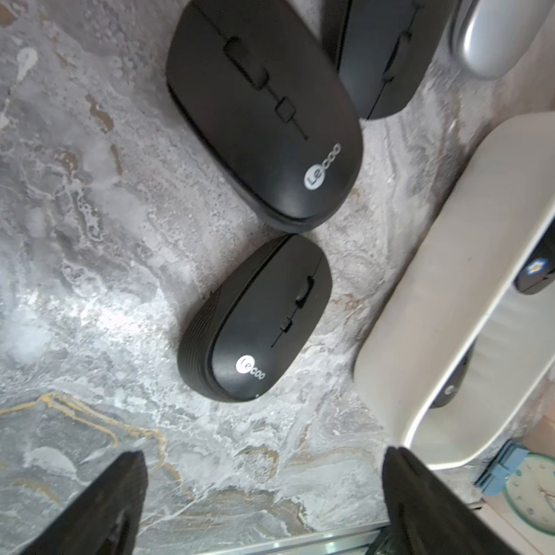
tool tip to the small black mouse near (249, 330) (millimetres) ... 61
fingertip plane to the rounded black plastic mouse near (390, 35) (millimetres) ... 94
the rounded black plastic mouse near (390, 35) lateral offset from jaws (millimetres; use signs: + is right) ... +52
